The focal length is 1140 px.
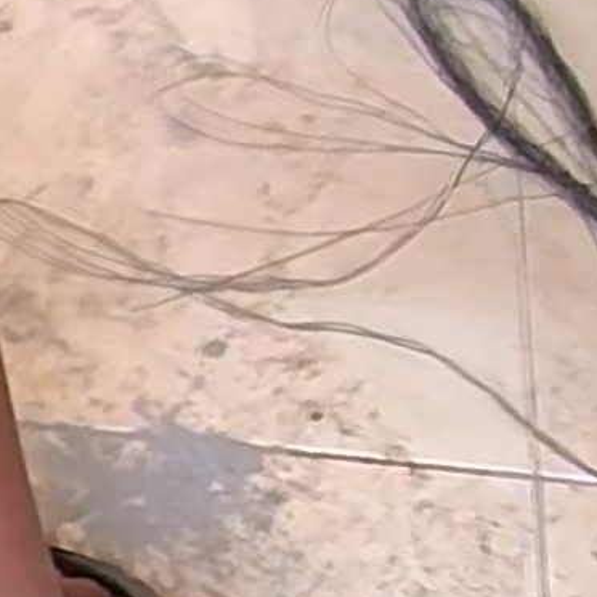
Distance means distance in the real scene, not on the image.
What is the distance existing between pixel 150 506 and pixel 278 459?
71mm

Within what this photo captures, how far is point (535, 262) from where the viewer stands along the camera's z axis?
693 mm

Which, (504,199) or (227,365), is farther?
(504,199)

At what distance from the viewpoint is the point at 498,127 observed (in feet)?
2.51

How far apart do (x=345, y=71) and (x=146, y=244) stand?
203 mm

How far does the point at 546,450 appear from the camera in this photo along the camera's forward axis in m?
0.61

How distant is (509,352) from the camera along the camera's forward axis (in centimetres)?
64.8

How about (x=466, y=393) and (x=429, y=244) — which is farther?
(x=429, y=244)

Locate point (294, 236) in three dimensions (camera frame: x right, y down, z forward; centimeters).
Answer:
(-0.2, -3.7, 70.0)

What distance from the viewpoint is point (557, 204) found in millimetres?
722

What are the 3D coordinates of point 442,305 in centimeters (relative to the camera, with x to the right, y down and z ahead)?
(8.5, 0.4, 66.8)

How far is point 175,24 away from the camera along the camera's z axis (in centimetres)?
82.3

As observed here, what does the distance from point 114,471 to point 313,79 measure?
32.4 cm

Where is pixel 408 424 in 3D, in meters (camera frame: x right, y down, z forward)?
(0.060, 0.068, 0.610)

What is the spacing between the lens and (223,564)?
55.1cm

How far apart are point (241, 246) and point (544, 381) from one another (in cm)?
19.8

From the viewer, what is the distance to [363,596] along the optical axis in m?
0.54

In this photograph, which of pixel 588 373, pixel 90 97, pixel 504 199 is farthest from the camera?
pixel 90 97

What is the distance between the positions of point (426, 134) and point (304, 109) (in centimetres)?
8.1

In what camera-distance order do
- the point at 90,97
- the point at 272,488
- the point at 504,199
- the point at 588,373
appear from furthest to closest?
the point at 90,97
the point at 504,199
the point at 588,373
the point at 272,488

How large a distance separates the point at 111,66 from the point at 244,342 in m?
0.26

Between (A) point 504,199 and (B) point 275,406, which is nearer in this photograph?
(B) point 275,406
